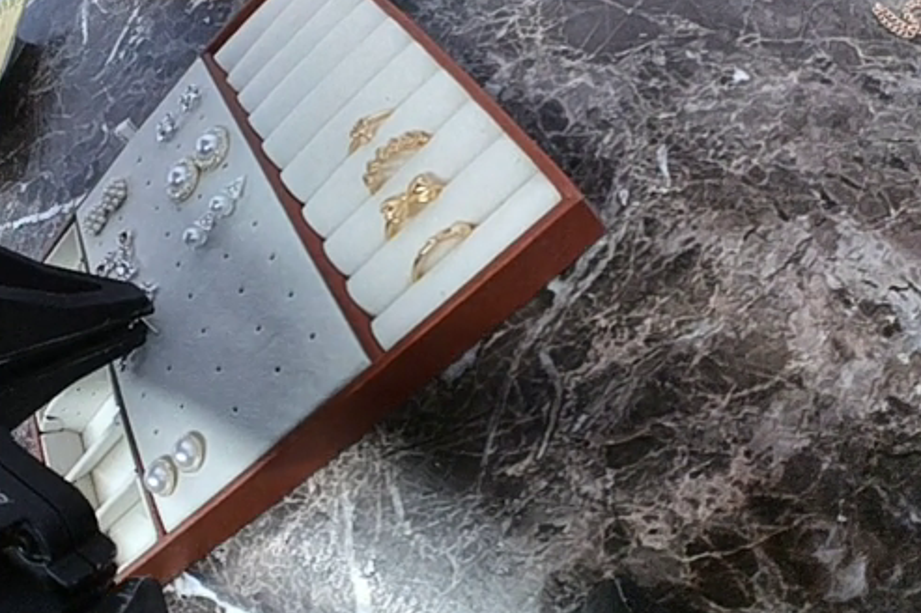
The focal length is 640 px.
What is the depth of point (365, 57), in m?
0.179
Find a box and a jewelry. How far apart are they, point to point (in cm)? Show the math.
Box: pixel (305, 318), depth ≈ 16.4 cm
Jewelry: pixel (454, 234), depth ≈ 14.7 cm
Gap across the image ≈ 4.1 cm
Depth gap = 16.4 - 14.7 = 1.7 cm
Distance = √(gap across the image² + depth gap²) = √(4.1² + 1.7²) = 4.4 cm
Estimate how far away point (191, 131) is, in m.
0.216
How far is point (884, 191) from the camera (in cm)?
11.1
